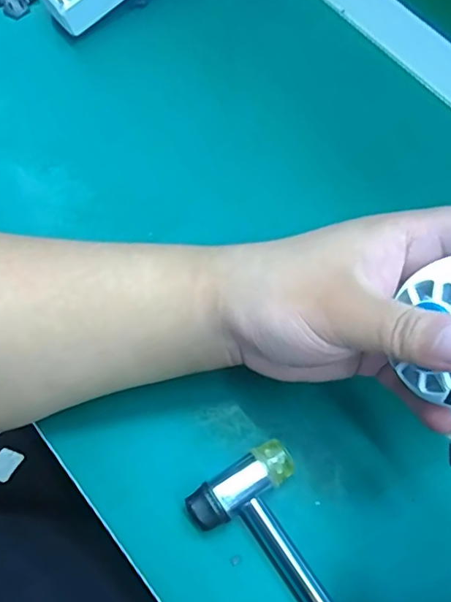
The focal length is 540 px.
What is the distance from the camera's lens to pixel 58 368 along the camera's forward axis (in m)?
0.27

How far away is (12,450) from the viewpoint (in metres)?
0.48

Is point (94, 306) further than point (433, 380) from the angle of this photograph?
Yes

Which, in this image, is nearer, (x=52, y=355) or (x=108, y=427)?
(x=52, y=355)

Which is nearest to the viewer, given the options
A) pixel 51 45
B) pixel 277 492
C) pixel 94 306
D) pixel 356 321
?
pixel 356 321

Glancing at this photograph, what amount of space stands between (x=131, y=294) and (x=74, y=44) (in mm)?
264

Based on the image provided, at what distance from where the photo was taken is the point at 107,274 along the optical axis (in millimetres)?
267

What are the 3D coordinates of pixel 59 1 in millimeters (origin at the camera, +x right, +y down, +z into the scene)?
(-118, -206, 407)

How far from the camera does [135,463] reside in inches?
11.90

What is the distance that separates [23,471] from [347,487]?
31.1cm

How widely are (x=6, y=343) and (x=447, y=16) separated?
19.71 inches

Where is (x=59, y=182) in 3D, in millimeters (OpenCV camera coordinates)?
(-114, -77, 378)

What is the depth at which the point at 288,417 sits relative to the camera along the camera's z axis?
1.003ft

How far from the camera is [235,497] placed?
0.902ft

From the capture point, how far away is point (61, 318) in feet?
0.84

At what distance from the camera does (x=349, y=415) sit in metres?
0.30

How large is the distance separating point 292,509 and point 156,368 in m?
0.11

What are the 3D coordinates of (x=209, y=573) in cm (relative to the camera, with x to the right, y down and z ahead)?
(-0.9, 14.8, 27.5)

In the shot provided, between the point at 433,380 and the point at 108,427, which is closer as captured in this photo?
the point at 433,380

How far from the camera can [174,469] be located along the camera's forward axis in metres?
0.30

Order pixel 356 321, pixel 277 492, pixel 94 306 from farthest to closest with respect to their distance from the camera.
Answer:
pixel 277 492 > pixel 94 306 > pixel 356 321

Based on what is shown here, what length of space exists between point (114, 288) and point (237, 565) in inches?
6.33

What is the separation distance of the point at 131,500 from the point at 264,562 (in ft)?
0.27
